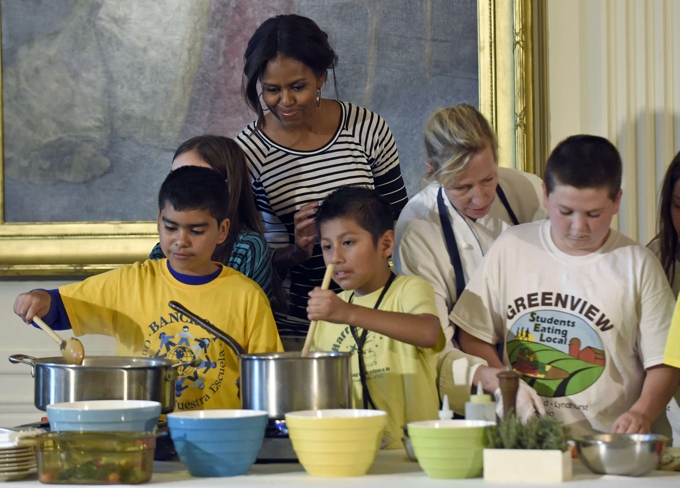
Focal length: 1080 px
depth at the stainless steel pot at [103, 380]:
100.8 inches
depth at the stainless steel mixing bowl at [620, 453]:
93.4 inches
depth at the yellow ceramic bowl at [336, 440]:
93.7 inches
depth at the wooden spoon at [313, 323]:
108.3 inches
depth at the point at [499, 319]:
132.3 inches
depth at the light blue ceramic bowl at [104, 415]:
95.1 inches
